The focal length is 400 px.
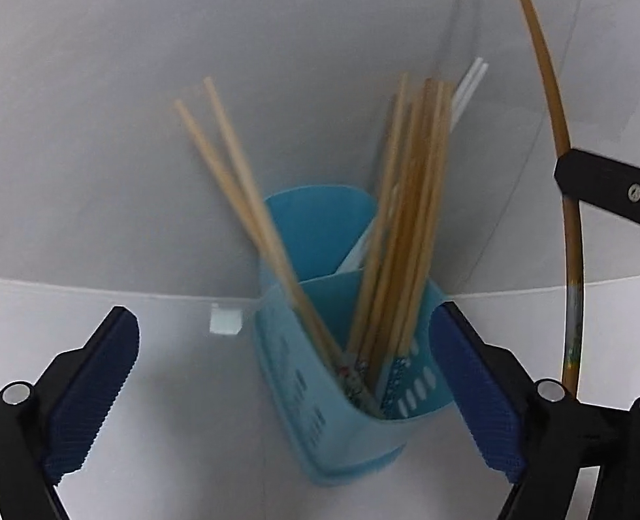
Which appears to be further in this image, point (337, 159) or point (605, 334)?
point (605, 334)

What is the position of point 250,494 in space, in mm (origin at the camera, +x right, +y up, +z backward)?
(-42, -160, -235)

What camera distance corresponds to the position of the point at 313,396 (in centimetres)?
20.0

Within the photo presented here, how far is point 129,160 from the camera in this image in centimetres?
23.5

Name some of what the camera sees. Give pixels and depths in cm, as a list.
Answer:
- blue plastic utensil holder (351, 366): 22.8 cm

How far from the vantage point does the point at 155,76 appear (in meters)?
0.197

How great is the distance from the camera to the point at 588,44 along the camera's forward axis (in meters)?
0.208

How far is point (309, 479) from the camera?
249 millimetres

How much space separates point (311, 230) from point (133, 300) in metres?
0.174

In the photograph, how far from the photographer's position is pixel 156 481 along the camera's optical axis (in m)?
0.226

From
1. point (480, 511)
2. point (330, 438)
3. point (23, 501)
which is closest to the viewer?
point (23, 501)

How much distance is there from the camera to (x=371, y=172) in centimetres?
26.8

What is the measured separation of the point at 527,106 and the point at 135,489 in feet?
1.233

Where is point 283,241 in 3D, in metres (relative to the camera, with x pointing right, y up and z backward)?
(-0.024, 0.013, -0.271)

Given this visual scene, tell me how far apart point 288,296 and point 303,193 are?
0.084 m

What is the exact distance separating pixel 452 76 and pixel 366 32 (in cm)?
6.4

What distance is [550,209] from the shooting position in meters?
0.319
